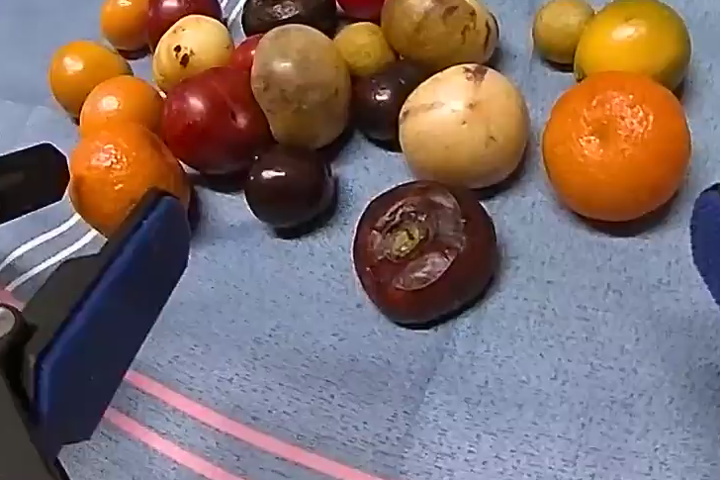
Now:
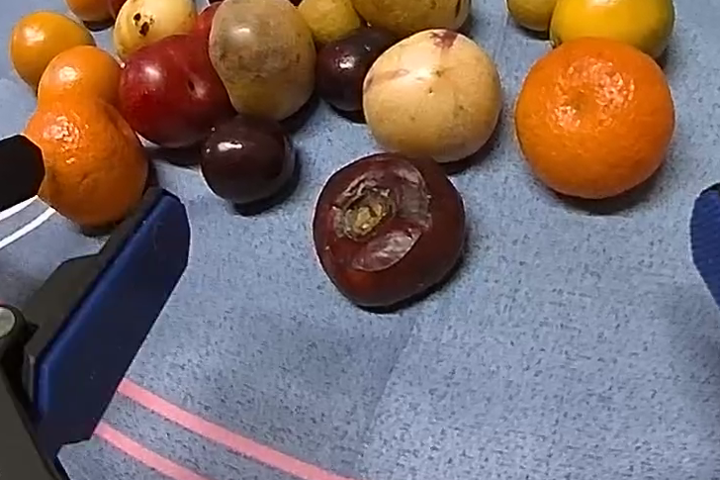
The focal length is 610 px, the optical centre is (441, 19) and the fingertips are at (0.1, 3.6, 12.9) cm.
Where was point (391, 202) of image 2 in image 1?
[428, 226]
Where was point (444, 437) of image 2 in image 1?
[479, 441]
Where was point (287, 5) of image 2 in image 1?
[325, 40]
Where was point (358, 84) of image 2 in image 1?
[394, 116]
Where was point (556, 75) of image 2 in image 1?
[580, 107]
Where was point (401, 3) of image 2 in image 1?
[433, 38]
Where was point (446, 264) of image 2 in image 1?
[479, 283]
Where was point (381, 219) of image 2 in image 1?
[418, 241]
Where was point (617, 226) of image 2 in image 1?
[637, 247]
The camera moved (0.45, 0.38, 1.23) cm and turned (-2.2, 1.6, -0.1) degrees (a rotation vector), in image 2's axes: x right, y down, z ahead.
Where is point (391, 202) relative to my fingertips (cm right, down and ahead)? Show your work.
Same point in image 1: (428, 226)
Lens distortion: small
With the camera's turn undone = (428, 226) rotated by (2.2, -1.6, 0.1) degrees = (411, 200)
Disparity in x = 411 − 391 = 20 px
Pixels from centre = 411 − 441 = -30 px
Depth = (focal length × move right − pixels from centre × move ahead) / disparity = (610 × 0.45 − (-30) × 1.23) / 20 = (274.5 − (-36.9)) / 20 = 311.4 / 20 = 15.6 cm
Right of the camera ≈ -1.3 cm
Down from the camera ≈ 4.9 cm
Offset = (right, down, depth) − fingertips = (-1.3, 4.9, 15.6) − (0.1, 3.6, 12.9) = (-1.4, 1.3, 2.7) cm
Would closing now pinch that exact spot? no
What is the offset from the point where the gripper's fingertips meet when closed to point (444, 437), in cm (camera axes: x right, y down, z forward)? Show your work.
Same point in image 1: (479, 441)
Lens distortion: too large to triangulate
Depth ≈ 11.1 cm
Right of the camera ≈ 0.1 cm
Down from the camera ≈ 9.2 cm
Offset = (right, down, depth) − fingertips = (0.1, 9.2, 11.1) − (0.1, 3.6, 12.9) = (0.0, 5.6, -1.8) cm
Would closing now pinch that exact spot? no
